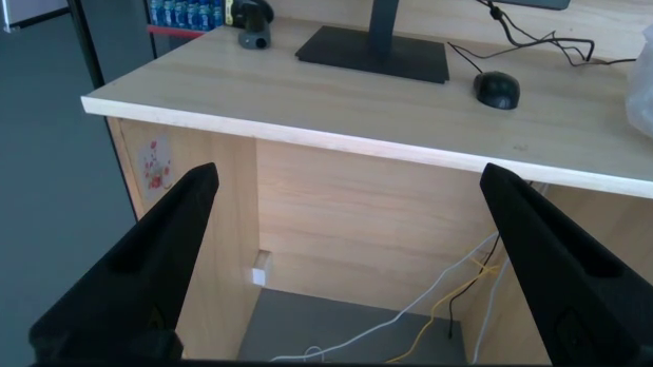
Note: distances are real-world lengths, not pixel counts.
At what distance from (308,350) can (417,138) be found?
0.947 meters

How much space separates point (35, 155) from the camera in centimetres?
172.8

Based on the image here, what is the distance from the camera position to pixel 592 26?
68.3 centimetres

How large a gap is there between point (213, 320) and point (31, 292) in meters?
0.969

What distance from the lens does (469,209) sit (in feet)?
3.006

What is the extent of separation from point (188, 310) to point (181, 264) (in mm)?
608

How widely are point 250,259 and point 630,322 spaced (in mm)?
1007

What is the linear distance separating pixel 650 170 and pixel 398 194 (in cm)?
60.3

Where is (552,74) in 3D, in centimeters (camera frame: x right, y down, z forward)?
(37.8, -18.3, 57.5)

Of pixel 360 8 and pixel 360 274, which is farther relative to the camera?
pixel 360 274

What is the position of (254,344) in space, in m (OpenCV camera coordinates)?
(-0.227, 0.508, 1.068)

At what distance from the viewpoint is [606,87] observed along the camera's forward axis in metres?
0.548

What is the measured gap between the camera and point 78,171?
65.97 inches

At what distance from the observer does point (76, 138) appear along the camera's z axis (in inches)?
71.75

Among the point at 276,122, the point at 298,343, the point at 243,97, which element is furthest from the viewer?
the point at 298,343

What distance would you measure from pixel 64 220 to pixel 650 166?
1870 mm

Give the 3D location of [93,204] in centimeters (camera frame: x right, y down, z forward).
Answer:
(-106.9, 9.5, 155.5)

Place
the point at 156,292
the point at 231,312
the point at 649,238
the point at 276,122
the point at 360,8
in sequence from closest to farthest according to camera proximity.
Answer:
the point at 156,292 < the point at 276,122 < the point at 649,238 < the point at 360,8 < the point at 231,312

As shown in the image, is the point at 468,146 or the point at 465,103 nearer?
the point at 468,146

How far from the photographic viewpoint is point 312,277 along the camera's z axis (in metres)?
1.159

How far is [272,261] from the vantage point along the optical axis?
1136 mm

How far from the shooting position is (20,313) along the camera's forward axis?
1.201 meters

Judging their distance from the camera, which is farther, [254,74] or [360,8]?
[360,8]
